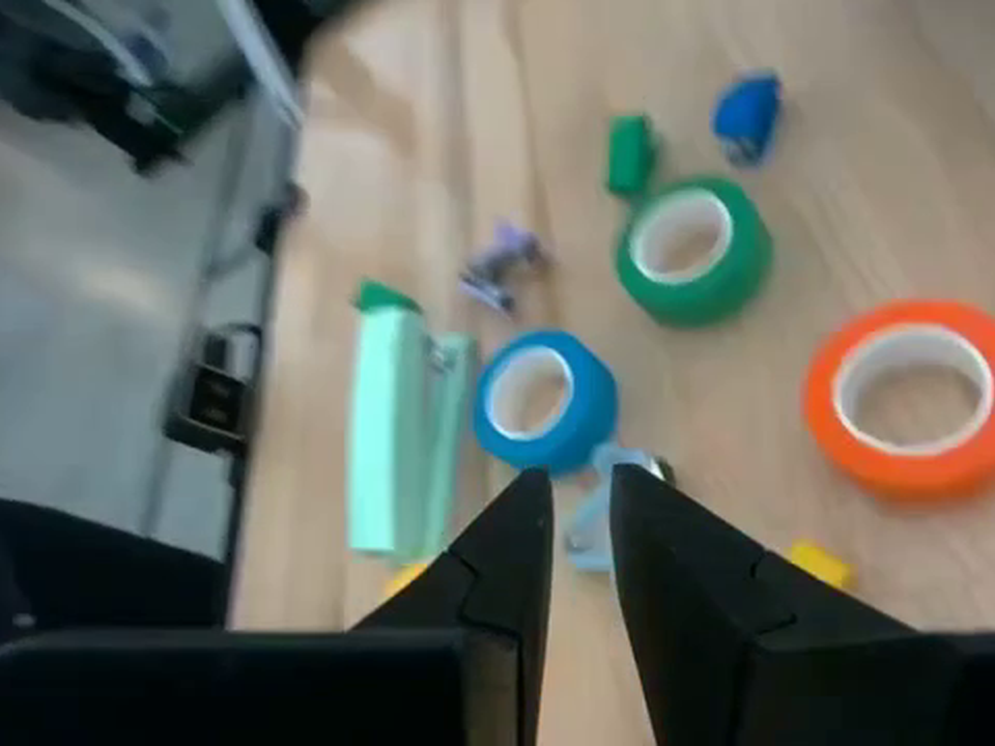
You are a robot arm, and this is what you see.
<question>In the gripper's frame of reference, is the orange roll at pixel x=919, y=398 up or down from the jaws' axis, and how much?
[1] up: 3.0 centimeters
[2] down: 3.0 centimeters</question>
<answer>[2]</answer>
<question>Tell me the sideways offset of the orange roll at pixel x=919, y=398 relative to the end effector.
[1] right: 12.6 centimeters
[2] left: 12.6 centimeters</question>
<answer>[1]</answer>
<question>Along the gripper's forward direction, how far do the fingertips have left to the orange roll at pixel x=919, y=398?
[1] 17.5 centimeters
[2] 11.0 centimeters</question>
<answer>[2]</answer>
